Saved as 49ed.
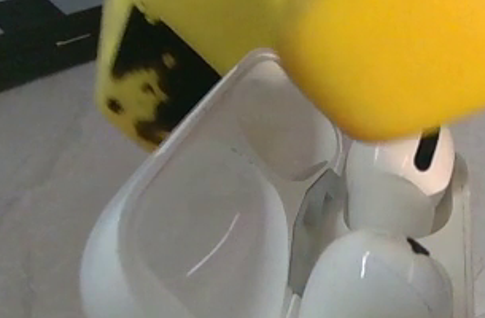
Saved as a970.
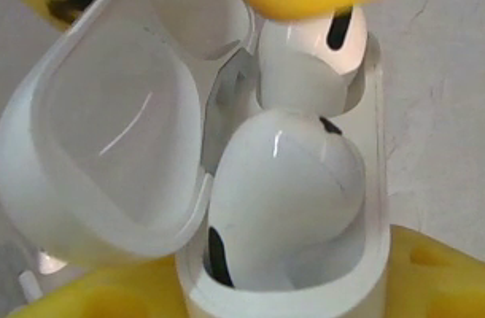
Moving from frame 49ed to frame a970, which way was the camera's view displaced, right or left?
right
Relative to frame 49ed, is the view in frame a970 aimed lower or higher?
lower
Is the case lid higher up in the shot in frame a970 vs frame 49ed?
yes
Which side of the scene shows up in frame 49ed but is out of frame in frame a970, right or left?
left
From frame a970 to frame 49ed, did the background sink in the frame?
yes
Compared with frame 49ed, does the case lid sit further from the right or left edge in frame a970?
right
